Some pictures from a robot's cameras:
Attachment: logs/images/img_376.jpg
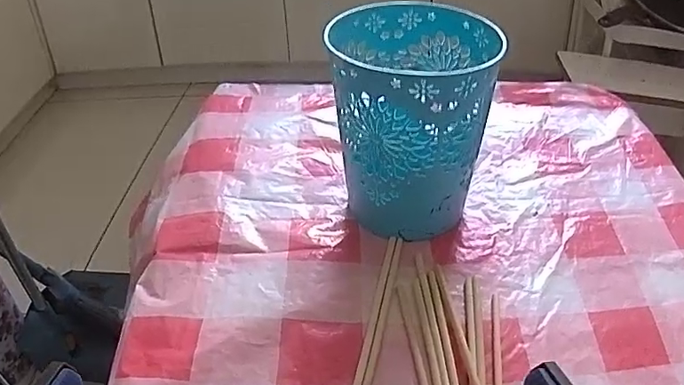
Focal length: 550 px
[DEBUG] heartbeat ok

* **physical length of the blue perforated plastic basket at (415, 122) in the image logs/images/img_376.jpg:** 19.1 centimetres
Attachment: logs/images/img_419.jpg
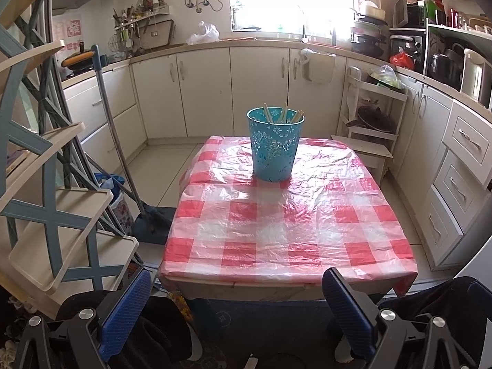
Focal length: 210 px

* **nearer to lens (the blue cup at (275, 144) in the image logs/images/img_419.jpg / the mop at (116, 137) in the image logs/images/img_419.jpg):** The blue cup
